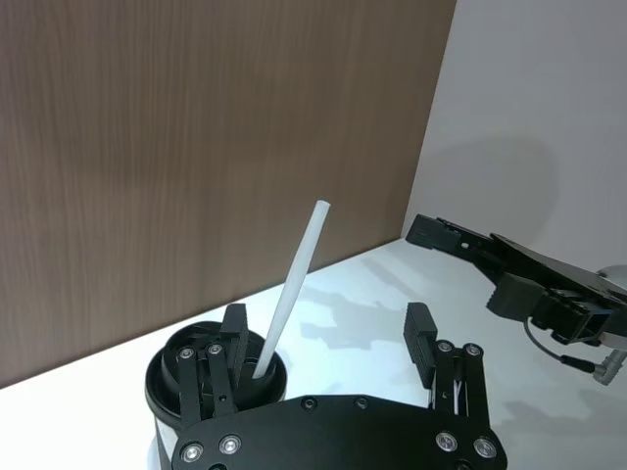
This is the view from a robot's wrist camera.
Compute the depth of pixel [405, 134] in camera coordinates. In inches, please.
28 in
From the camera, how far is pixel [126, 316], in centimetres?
40 cm
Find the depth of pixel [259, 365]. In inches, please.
9 in
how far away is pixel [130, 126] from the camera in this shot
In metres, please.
0.33 m
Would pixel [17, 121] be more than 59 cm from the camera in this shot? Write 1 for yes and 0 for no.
0
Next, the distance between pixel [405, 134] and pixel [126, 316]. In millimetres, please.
557 mm
